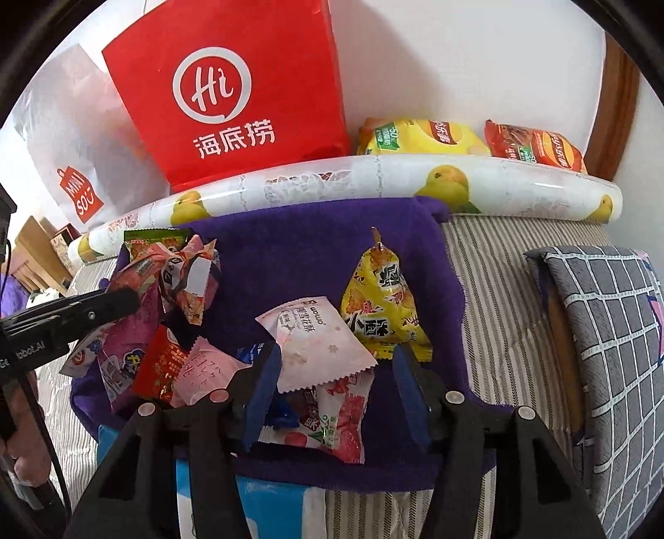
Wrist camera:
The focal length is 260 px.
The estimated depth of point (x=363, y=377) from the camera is 13.4 centimeters.
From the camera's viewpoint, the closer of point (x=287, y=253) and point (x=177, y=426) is point (x=177, y=426).
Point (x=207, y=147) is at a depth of 22.0 centimeters.
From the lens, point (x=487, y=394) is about 14.3 centimeters away.
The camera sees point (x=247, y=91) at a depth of 17.0 centimeters.
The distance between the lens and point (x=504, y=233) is 21.9 centimeters.
